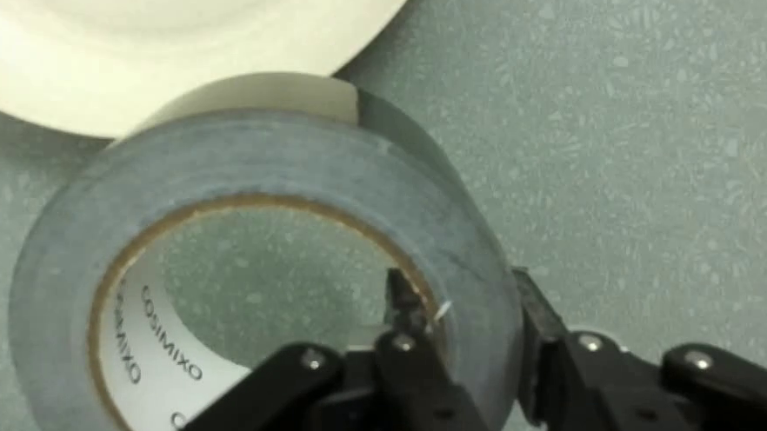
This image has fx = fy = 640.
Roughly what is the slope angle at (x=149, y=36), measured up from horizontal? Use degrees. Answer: 6
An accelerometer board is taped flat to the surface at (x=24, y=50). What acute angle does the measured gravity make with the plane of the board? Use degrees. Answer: 59
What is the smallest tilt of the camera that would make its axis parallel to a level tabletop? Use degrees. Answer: 79
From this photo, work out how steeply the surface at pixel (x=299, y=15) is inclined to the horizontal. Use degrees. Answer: 26
